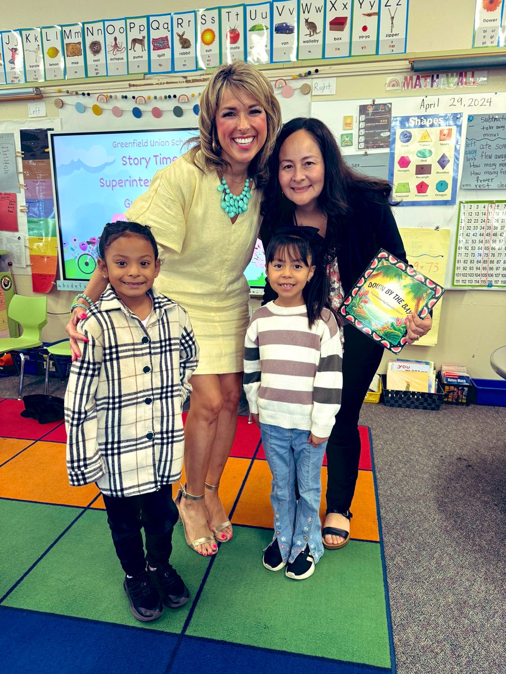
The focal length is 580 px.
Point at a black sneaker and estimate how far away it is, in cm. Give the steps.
Location: (143, 597)
Opposite edges: (134, 575), (152, 619)
Apparent size = sqrt((152 - 134)**2 + (619 - 575)**2) = 48 px
True size ~ 13.0 cm
Depth = focal length * true size / apparent size = 580 * 13.0 / 48 = 157.1 cm
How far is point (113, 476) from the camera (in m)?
1.439
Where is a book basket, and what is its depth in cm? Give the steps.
Location: (412, 397)
Opposite edges: (383, 395), (442, 401)
Apparent size = sqrt((442 - 383)**2 + (401 - 395)**2) = 59 px
True size ~ 30.2 cm
Depth = focal length * true size / apparent size = 580 * 30.2 / 59 = 296.9 cm
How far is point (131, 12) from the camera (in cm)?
302.7
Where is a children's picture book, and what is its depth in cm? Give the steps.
Location: (389, 299)
Opposite edges: (357, 327), (419, 272)
Apparent size = sqrt((419 - 357)**2 + (327 - 272)**2) = 83 px
True size ~ 23.5 cm
Depth = focal length * true size / apparent size = 580 * 23.5 / 83 = 164.2 cm
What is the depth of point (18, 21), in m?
3.184
